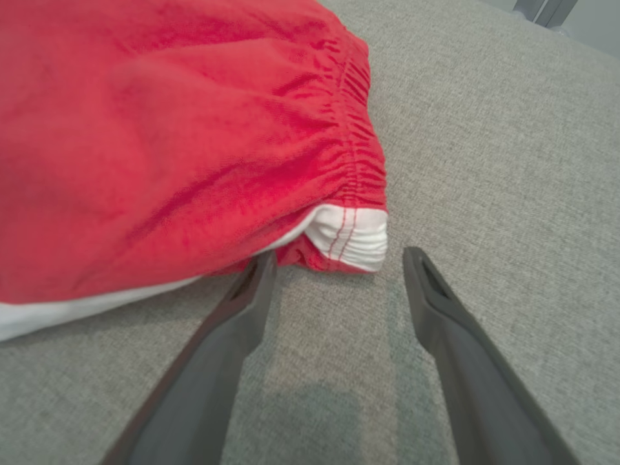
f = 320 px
I want to know how far the surface at (334, 377) is from the surface at (77, 212).
Options: 10.1 centimeters | 20.8 centimeters
10.1 centimeters
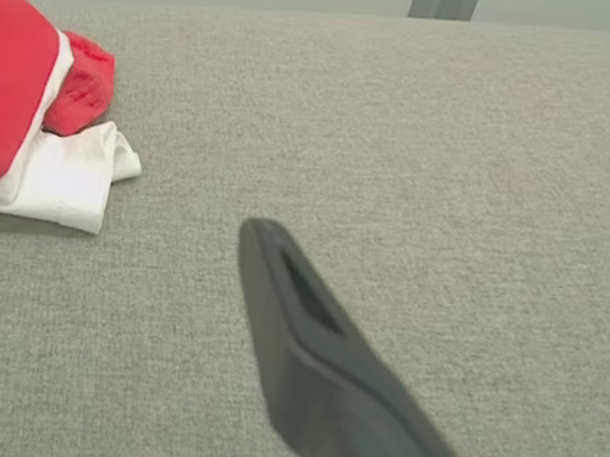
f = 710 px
I want to know how far the surface at (483, 235) is from the surface at (508, 351).
Options: 13.5 centimeters | 20.0 centimeters | 9.1 centimeters | 6.1 centimeters
6.1 centimeters
